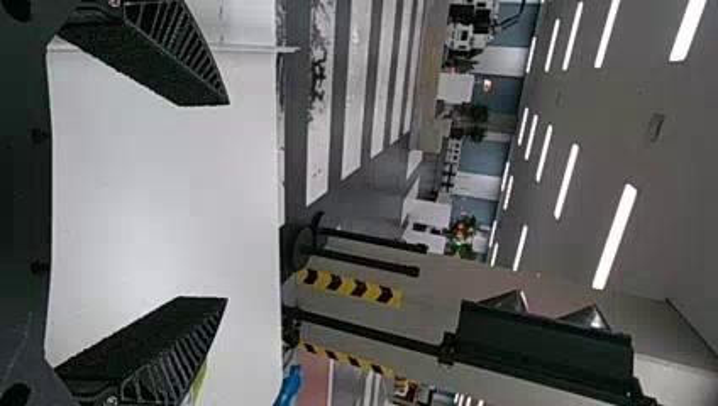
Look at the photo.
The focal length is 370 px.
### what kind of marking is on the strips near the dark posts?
they have black and yellow hazard-style markings.

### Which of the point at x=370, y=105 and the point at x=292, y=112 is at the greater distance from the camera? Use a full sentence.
As for the point at x=370, y=105 and the point at x=292, y=112, the farther away is the point at x=370, y=105.

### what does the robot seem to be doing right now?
holding its open gripper over a bare white surface

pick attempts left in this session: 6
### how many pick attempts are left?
there are 6 pick attempts left in this session.

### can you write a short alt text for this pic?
a sideways view from a robot gripper over a white surface, with a large indoor space behind it.

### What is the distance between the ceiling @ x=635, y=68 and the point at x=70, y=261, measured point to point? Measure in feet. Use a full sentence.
Measured in 3D, the distance from the ceiling @ x=635, y=68 to the point at x=70, y=261 is 17.2 ft.

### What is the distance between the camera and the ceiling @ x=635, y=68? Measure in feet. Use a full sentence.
Relative to the camera, the ceiling @ x=635, y=68 sits at a depth of 13.4 ft.

